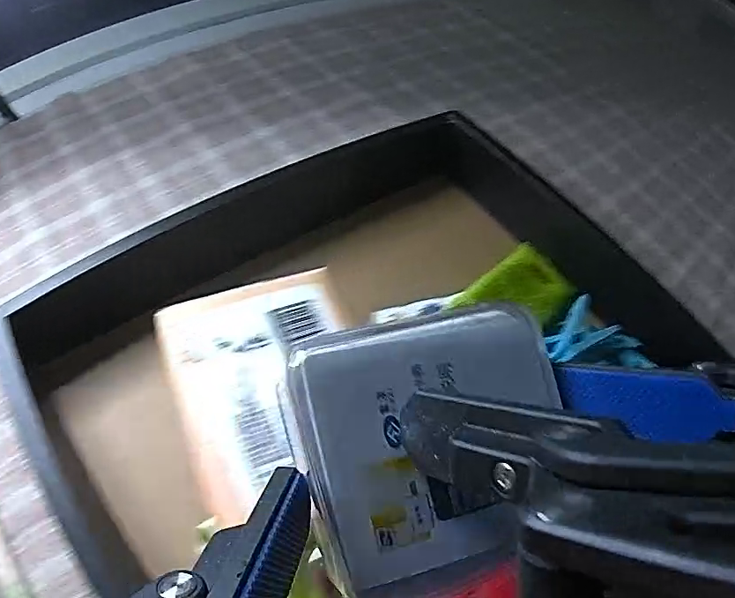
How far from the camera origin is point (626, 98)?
526 millimetres

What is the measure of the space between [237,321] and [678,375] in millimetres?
175

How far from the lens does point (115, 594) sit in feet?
0.522

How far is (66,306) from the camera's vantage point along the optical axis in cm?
24.5

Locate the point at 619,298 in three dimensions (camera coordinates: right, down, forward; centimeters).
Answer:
(15.0, -0.2, 29.9)

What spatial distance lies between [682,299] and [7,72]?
0.602 meters

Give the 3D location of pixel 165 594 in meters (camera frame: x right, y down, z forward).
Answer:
(-0.035, 0.047, 0.075)

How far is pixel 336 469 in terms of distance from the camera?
0.379ft

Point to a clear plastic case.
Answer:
(356, 473)

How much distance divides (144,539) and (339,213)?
0.222m

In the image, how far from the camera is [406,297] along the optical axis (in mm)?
313

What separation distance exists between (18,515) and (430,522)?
214mm

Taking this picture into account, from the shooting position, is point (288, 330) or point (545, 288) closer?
point (288, 330)

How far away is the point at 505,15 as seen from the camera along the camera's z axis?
2.001 ft

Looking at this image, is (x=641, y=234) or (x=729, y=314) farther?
(x=641, y=234)

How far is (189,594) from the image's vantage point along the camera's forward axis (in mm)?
75

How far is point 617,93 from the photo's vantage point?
0.529m

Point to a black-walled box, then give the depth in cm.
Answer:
(229, 232), 29.3 cm

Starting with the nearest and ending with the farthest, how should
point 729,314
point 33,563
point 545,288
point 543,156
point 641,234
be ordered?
point 33,563, point 545,288, point 729,314, point 641,234, point 543,156
